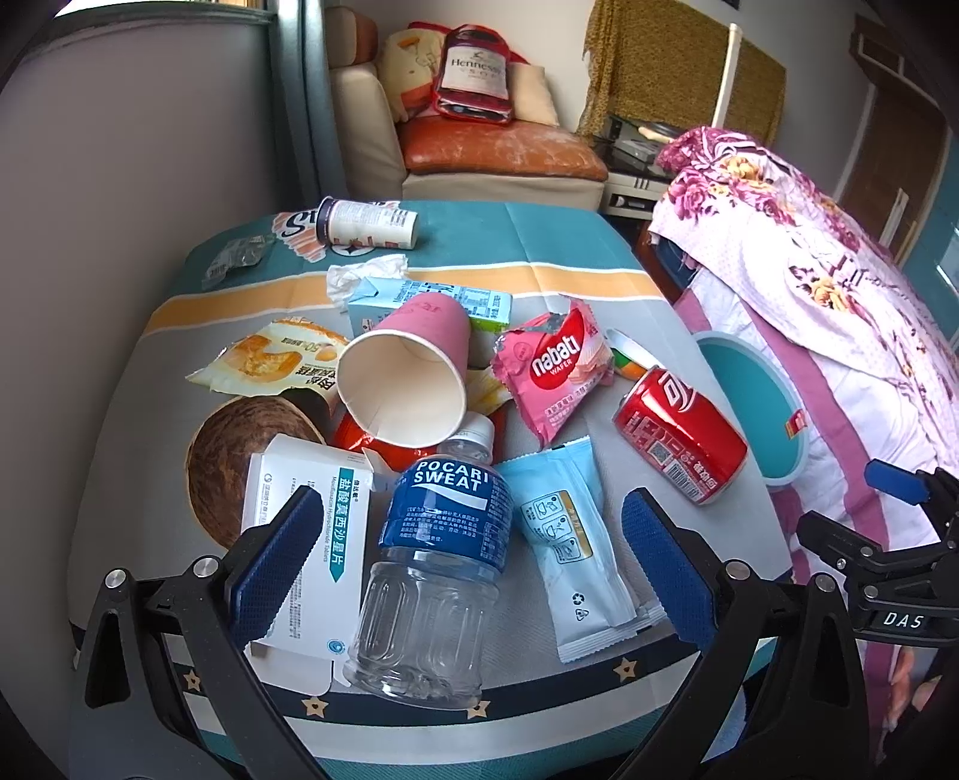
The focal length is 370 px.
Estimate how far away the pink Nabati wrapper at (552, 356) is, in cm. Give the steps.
Actual size ≈ 6.3 cm
Endpoints: (529, 321), (581, 401)
Size in pixels = sqrt((581 - 529)^2 + (401 - 321)^2) = 95 px
Depth = focal length * actual size / size in pixels = 370 * 6.3 / 95 = 24.5 cm
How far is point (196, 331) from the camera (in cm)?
29.5
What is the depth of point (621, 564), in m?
0.200
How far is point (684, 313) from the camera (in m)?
0.705
